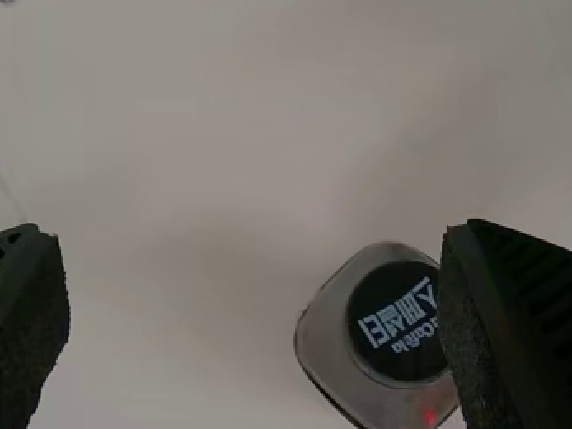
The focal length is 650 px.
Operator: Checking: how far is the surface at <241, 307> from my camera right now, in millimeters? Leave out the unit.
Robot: 371
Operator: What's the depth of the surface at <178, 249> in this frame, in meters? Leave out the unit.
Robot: 0.384
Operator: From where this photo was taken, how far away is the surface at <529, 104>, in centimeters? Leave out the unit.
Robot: 39.2
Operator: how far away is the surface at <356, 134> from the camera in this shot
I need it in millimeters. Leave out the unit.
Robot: 395
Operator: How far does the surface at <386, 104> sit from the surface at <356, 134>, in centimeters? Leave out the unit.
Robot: 2.7
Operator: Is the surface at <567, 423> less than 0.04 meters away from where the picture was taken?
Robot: no
